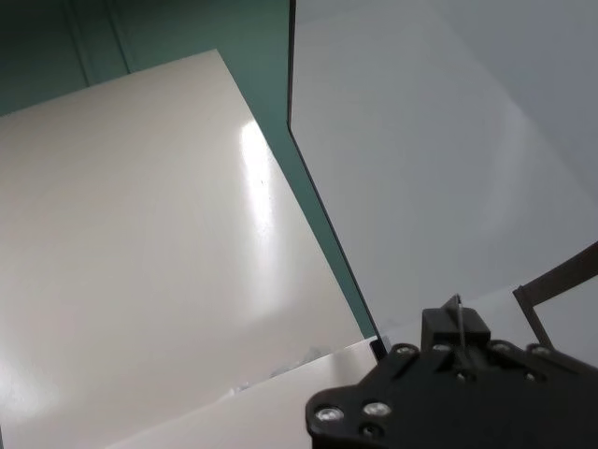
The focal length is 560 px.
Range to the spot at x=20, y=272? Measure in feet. That's 4.9 feet.
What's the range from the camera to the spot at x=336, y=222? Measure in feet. Around 3.1 feet.
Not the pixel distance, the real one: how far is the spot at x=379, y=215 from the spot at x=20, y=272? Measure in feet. Around 3.8 feet.
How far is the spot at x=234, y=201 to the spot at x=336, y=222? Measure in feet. ~2.3 feet
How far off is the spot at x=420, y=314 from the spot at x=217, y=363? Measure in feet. About 2.4 feet apart.
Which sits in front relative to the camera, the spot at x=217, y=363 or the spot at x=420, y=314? The closer one is the spot at x=420, y=314.
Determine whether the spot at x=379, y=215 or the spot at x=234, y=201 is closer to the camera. The closer one is the spot at x=379, y=215.
